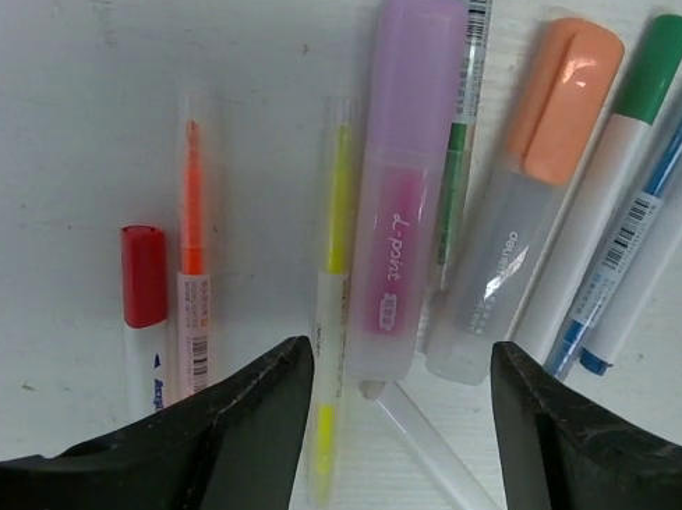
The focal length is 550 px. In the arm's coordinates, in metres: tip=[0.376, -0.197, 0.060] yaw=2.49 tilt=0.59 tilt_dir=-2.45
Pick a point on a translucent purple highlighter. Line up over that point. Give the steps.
Translucent purple highlighter: pixel (398, 160)
Going straight down, the gripper lands at: (390, 315)
Offset right in the picture: about 0.003 m
Offset up in the picture: about 0.049 m
Picture right, in the arm's axes = (cos(yaw), sin(yaw)) = (cos(2.49), sin(2.49)) = (-0.795, 0.606)
Picture up, in the arm's axes = (-sin(yaw), cos(yaw)) = (-0.606, -0.795)
Move = offset right * picture right + offset up * picture up = 0.003 * (-0.795, 0.606) + 0.049 * (-0.606, -0.795) = (-0.032, -0.037) m
Goal = tip + move = (0.376, -0.197) + (-0.032, -0.037) = (0.344, -0.234) m
Length of the move = sqrt((-0.032)^2 + (-0.037)^2) = 0.049 m
Lined up before moving (within 0.02 m)? 0.049 >= 0.02, so no
